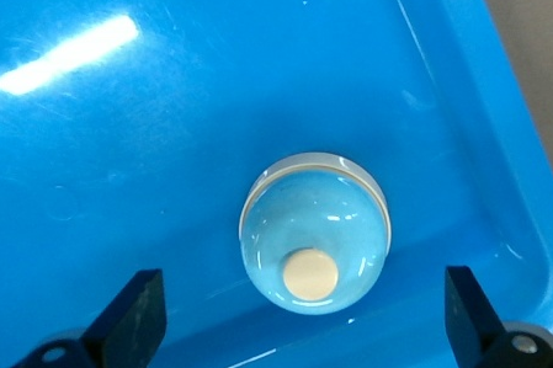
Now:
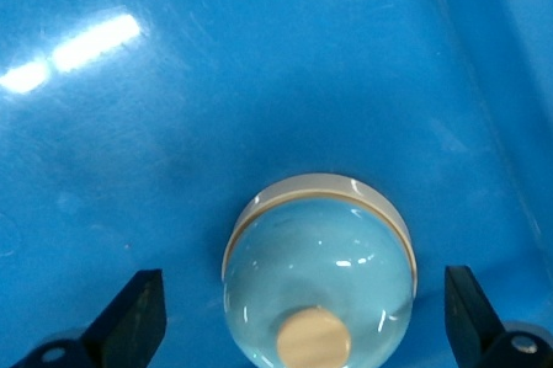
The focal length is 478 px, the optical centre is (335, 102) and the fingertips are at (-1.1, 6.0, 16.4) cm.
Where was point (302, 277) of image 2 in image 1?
[302, 227]
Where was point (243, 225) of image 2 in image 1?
[255, 193]
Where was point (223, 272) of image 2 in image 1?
[240, 229]
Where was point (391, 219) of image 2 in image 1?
[370, 186]
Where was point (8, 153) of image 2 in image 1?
[68, 138]
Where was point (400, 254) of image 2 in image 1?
[377, 212]
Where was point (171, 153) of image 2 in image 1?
[199, 137]
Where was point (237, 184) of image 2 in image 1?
[250, 160]
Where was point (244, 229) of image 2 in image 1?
[256, 196]
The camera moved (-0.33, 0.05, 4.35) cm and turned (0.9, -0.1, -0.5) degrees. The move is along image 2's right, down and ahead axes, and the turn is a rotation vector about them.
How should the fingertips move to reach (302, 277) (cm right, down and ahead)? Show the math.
In image 1: (302, 227)
Lens distortion: small
Without the rotation = (302, 227) rotated by (-0.9, 0.1, 0.5) degrees = (302, 235)
Parallax in y = 235 - 277 = -42 px
Pixels from centre = 235 - 102 = 133 px
Depth = (focal length * move down - pixels from centre * move ahead) / parallax = (478 * 0.05 - 133 * 4.35) / (-42) = (23.9 - 578.55) / (-42) = -554.65 / (-42) = 13.2 cm
Right of the camera = (x - centre x) * depth / focal length = (302 - 335) * 13.2 / 478 = -0.9 cm
Down from the camera = (y - centre y) * depth / focal length = (277 - 102) * 13.2 / 478 = 4.8 cm
Offset = (right, down, depth) - fingertips = (-0.9, 4.8, 13.2) - (-1.1, 6.0, 16.4) = (0.2, -1.2, -3.2) cm
Would the fingertips close on that exact spot? maybe
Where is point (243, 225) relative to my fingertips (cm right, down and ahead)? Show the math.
In image 1: (255, 193)
Lens distortion: small
Without the rotation = (255, 193) rotated by (-0.9, 0.1, 0.5) degrees = (255, 200)
Parallax in y = 200 - 225 = -25 px
Pixels from centre = 200 - 102 = 98 px
Depth = (focal length * move down - pixels from centre * move ahead) / parallax = (478 * 0.05 - 98 * 4.35) / (-25) = (23.9 - 426.3) / (-25) = -402.4 / (-25) = 16.1 cm
Right of the camera = (x - centre x) * depth / focal length = (243 - 335) * 16.1 / 478 = -3.1 cm
Down from the camera = (y - centre y) * depth / focal length = (225 - 102) * 16.1 / 478 = 4.1 cm
Offset = (right, down, depth) - fingertips = (-3.1, 4.1, 16.1) - (-1.1, 6.0, 16.4) = (-2.0, -1.9, -0.3) cm
Would the fingertips close on that exact spot? no
